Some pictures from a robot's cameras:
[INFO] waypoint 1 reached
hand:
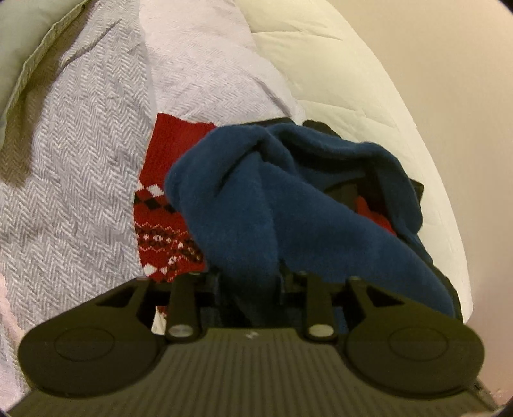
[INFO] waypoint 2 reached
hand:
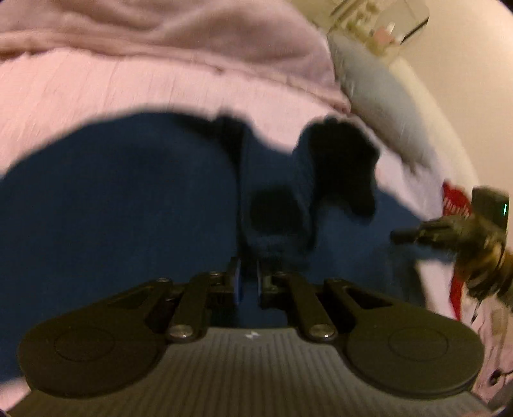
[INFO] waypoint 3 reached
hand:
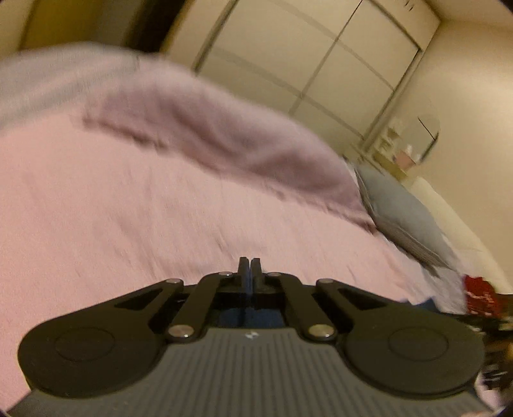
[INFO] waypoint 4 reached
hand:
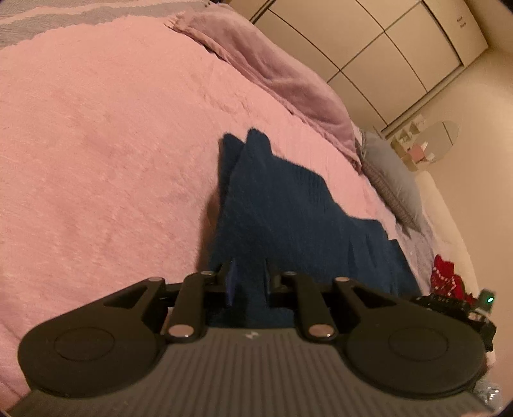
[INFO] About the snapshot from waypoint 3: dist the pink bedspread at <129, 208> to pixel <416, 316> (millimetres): 265
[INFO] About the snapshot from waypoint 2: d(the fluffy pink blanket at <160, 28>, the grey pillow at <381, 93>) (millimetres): 523
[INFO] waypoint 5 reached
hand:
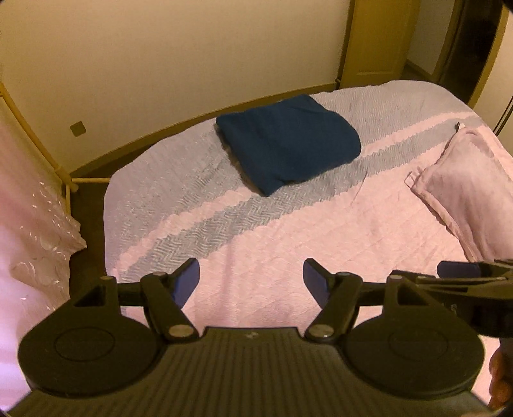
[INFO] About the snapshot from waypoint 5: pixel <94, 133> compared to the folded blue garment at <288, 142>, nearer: folded blue garment at <288, 142>
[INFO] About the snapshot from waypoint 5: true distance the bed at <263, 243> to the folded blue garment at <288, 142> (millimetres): 241
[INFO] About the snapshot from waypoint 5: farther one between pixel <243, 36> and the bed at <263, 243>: pixel <243, 36>
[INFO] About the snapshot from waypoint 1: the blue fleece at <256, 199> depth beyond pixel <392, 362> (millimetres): 95
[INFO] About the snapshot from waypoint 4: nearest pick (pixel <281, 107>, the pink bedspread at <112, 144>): pink bedspread at <112, 144>
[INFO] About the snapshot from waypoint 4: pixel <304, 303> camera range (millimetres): 77
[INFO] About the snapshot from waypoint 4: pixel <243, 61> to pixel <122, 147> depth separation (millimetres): 354
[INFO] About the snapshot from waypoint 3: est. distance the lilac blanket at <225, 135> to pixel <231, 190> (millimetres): 113
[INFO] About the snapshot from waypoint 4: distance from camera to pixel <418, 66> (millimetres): 1570
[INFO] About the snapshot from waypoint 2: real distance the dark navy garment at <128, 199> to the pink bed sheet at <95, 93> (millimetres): 133
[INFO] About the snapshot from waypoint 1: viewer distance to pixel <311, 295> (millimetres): 80
